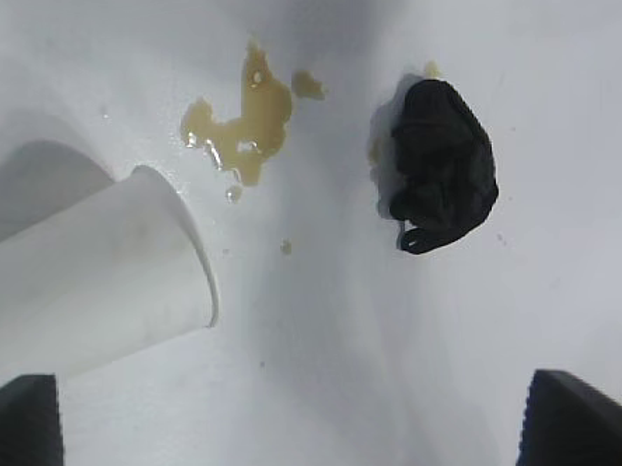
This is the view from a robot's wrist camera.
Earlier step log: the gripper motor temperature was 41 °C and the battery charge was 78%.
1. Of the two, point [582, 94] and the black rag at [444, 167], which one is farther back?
Point [582, 94]
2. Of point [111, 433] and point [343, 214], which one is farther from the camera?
Point [343, 214]
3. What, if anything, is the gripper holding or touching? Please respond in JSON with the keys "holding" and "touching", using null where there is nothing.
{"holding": null, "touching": null}
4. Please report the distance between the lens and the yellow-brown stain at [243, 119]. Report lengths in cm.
34 centimetres
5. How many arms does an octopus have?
An octopus has eight arms.
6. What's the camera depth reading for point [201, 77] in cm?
32 centimetres
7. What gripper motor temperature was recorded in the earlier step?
The recorded gripper motor temperature was 41 °C.
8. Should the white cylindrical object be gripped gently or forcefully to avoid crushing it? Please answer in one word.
Gently
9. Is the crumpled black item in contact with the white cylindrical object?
No, they are apart.
